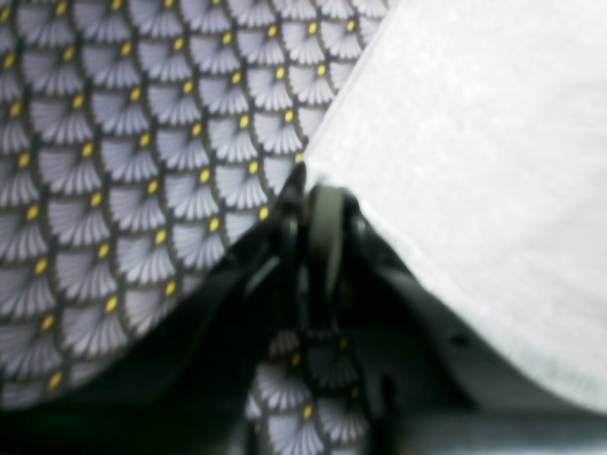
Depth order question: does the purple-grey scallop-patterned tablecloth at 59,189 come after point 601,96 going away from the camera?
no
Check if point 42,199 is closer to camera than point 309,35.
yes
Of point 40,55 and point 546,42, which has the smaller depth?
Going with point 40,55.
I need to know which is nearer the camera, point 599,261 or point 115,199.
Point 115,199 is closer.
